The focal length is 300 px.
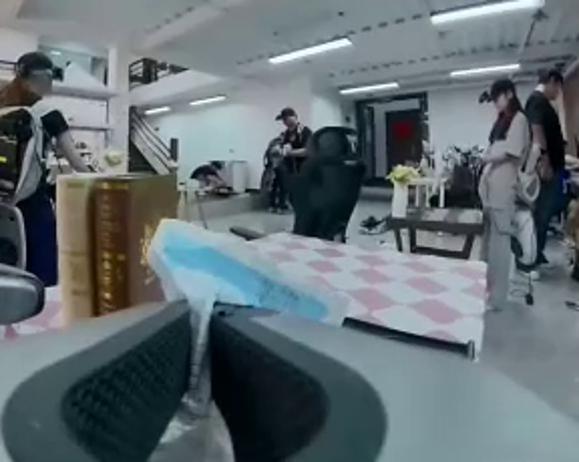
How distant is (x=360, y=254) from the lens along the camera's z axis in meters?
0.861

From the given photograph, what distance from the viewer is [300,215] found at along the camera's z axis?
1549 millimetres

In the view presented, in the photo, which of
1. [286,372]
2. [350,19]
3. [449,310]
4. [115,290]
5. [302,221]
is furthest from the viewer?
[350,19]

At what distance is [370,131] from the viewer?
6080 mm

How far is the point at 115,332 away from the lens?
80mm

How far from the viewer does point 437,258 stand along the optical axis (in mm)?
826

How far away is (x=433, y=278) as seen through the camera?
2.250ft

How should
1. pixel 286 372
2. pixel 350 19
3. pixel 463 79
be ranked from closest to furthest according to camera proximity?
pixel 286 372 → pixel 350 19 → pixel 463 79

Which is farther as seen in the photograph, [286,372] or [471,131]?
[471,131]

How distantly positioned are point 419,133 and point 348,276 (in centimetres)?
577.9

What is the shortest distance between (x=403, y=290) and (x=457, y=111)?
19.346 ft

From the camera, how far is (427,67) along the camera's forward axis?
4.972 metres

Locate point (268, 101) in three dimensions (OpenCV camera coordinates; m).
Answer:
(-0.301, -2.286, 5.103)

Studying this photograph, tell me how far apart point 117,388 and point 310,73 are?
226.27 inches

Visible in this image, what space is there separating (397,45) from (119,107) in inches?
179.01

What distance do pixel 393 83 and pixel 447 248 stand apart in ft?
12.867

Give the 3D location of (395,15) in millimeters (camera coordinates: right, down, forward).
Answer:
(1643, -2813, 3576)

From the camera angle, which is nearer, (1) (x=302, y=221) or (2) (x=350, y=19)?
(1) (x=302, y=221)

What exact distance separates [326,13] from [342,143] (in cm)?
312.5

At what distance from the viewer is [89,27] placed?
283.1 cm

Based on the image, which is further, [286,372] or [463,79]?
[463,79]

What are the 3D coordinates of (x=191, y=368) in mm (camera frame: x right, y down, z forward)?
(-34, 54, 112)

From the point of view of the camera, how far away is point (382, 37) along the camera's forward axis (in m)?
4.192
